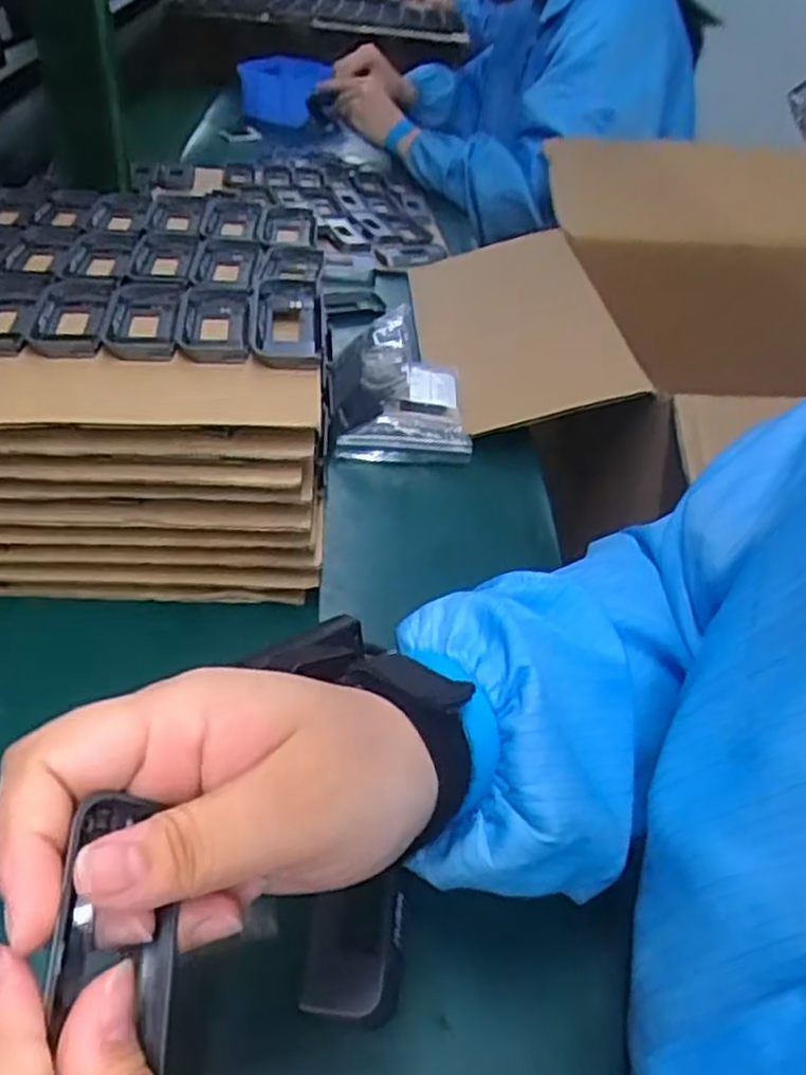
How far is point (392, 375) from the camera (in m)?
0.555
